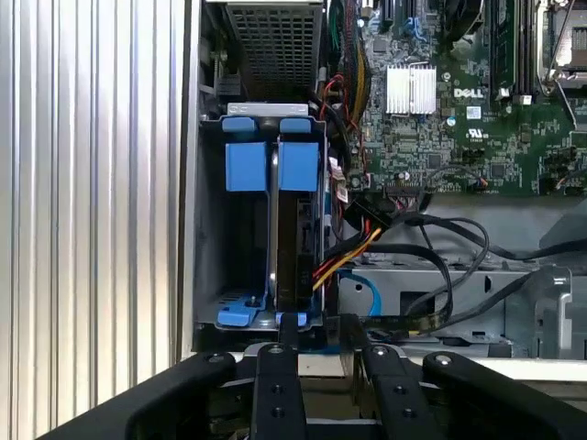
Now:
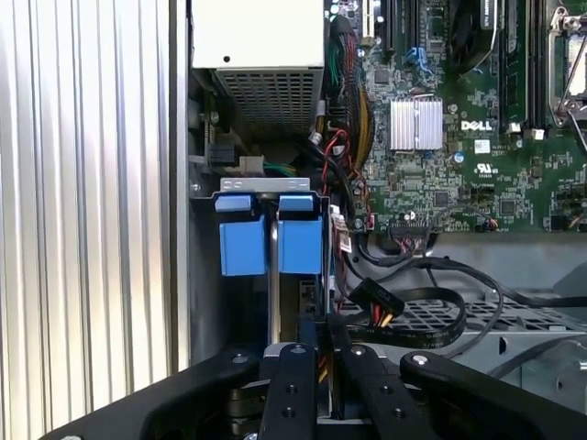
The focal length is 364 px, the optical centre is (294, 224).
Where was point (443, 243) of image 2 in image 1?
[436, 205]
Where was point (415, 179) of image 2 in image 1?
[410, 142]
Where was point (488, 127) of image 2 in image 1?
[479, 95]
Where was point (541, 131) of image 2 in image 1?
[529, 97]
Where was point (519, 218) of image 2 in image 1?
[508, 181]
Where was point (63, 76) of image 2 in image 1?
[82, 42]
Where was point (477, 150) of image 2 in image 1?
[469, 116]
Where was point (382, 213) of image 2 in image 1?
[378, 173]
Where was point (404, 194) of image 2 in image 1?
[399, 156]
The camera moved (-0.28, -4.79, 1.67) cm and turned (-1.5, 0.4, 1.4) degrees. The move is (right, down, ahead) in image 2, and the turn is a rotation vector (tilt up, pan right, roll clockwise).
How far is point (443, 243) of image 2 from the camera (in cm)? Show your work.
Match in image 1: (436, 205)
Lens distortion: small
With the camera's turn undone = (436, 205) rotated by (1.5, -0.4, -1.4) degrees = (433, 192)
Parallax in y = 192 - 243 = -51 px
Pixels from centre = 192 - 224 = -32 px
Depth = (focal length · move down - pixels from centre · move ahead) / parallax = (364 · (-4.79) - (-32) · 1.67) / (-51) = (-1743.56 - (-53.44)) / (-51) = -1690.12 / (-51) = 33.1 cm
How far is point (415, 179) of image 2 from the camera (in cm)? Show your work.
Match in image 1: (410, 142)
Lens distortion: small
With the camera's turn undone = (410, 142) rotated by (1.5, -0.4, -1.4) degrees = (406, 129)
Parallax in y = 129 - 179 = -50 px
Pixels from centre = 129 - 224 = -95 px
Depth = (focal length · move down - pixels from centre · move ahead) / parallax = (364 · (-4.79) - (-95) · 1.67) / (-50) = (-1743.56 - (-158.65)) / (-50) = -1584.91 / (-50) = 31.7 cm
